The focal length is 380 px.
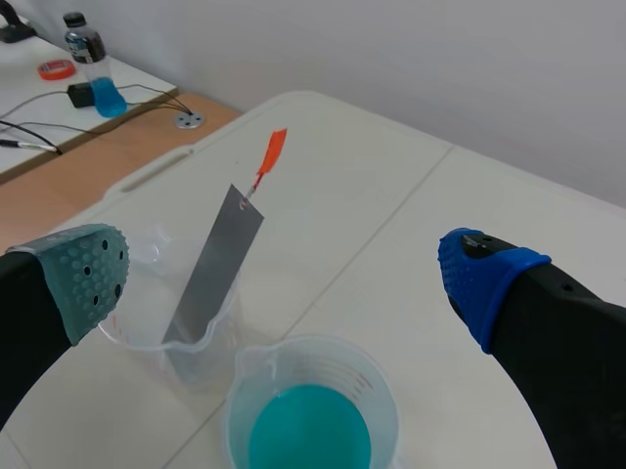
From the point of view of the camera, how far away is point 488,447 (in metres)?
0.281

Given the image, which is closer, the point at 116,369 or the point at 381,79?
the point at 116,369

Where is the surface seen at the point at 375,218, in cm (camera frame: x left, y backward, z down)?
(-6.4, -43.1, -1.5)

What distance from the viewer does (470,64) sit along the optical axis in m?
0.570

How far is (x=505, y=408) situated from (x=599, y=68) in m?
0.448

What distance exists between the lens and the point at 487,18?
0.520m

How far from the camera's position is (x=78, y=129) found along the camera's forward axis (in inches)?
34.60

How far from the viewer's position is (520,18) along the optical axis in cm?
49.7

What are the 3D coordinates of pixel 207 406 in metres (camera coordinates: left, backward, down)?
(0.086, -0.295, 0.136)

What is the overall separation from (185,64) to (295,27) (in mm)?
398

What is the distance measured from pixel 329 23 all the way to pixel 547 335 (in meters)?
0.705

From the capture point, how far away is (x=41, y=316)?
81mm

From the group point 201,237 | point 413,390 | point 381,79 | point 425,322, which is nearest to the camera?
point 413,390

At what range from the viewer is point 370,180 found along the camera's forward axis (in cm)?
47.2

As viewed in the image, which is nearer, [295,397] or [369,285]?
[295,397]

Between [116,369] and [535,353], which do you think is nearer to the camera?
[535,353]

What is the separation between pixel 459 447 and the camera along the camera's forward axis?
281 millimetres

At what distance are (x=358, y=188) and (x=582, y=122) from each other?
13.57 inches

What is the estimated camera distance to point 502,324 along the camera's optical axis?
89mm

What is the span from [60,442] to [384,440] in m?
0.239

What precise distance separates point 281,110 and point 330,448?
1.491 ft

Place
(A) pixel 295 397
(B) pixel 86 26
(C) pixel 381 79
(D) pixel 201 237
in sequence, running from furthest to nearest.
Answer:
(B) pixel 86 26 → (C) pixel 381 79 → (D) pixel 201 237 → (A) pixel 295 397

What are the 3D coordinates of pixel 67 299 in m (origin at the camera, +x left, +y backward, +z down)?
(0.058, -0.087, 0.016)
